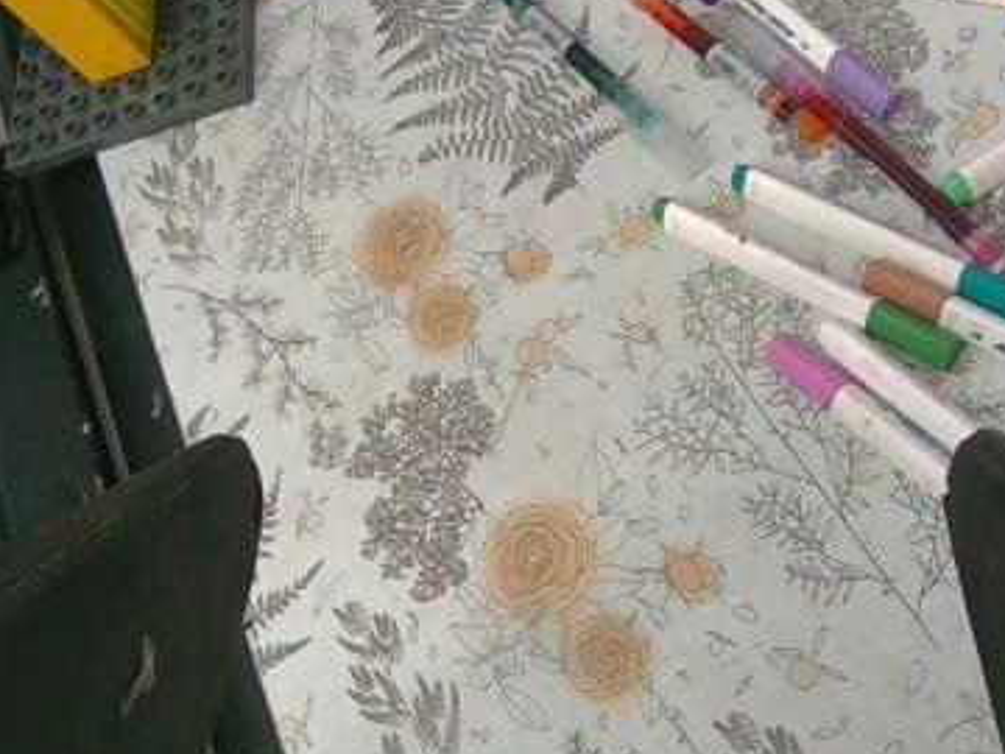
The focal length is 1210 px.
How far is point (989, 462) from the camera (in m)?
0.133
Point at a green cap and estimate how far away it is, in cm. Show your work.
Pixel: (922, 339)
Endpoints: (868, 313), (955, 357)
Size in pixels = sqrt((955 - 868)**2 + (357 - 313)**2) = 97 px
True size ~ 3.2 cm
Depth = focal length * true size / size in pixels = 1210 * 3.2 / 97 = 39.9 cm
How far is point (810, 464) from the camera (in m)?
0.400
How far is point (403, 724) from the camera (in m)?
0.403
